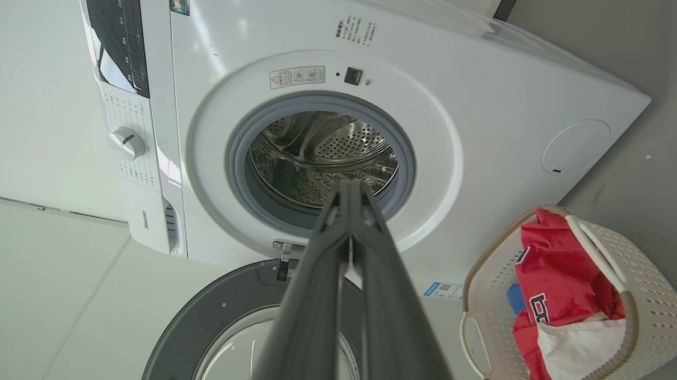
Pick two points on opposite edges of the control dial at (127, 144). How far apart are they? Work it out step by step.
Actual span ≈ 5.1 cm
Edge pixels: (118, 128), (136, 157)
Span in the image = √((136 − 118)² + (157 − 128)²) = 34 px
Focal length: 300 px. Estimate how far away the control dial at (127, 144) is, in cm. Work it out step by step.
Depth = focal length × actual span / span in the image = 300 × 5.1 / 34 = 45.0 cm
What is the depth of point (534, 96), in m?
0.430
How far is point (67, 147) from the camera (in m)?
1.265
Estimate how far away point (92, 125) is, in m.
1.191
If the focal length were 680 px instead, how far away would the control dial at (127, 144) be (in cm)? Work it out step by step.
Depth = focal length × actual span / span in the image = 680 × 5.1 / 34 = 102.0 cm
